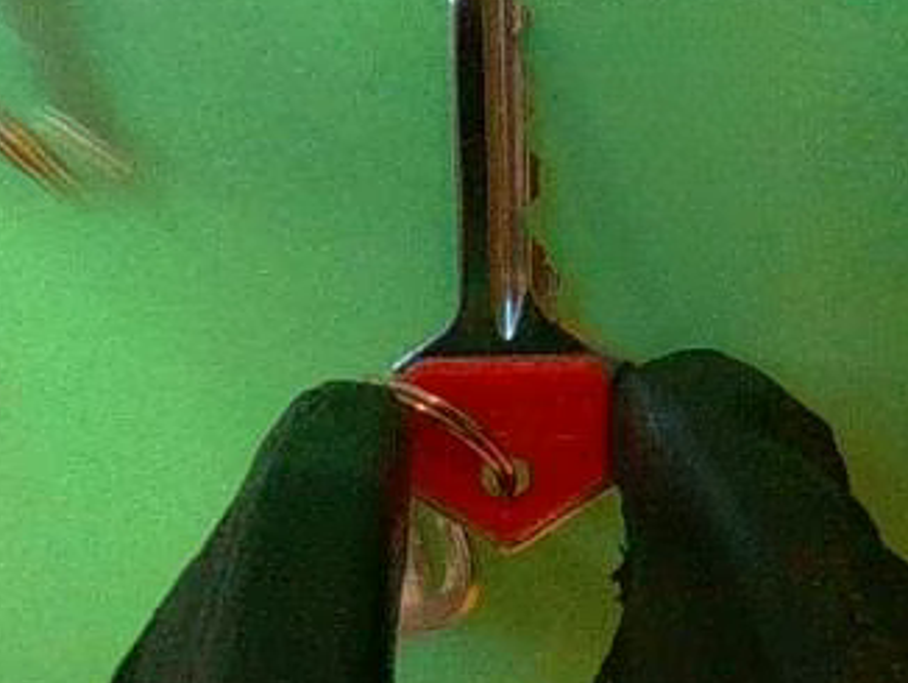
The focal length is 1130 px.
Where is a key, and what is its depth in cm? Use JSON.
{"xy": [513, 394], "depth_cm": 10.6}
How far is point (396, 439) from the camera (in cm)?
9.7
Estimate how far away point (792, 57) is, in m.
0.09
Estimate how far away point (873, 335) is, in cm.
9.1
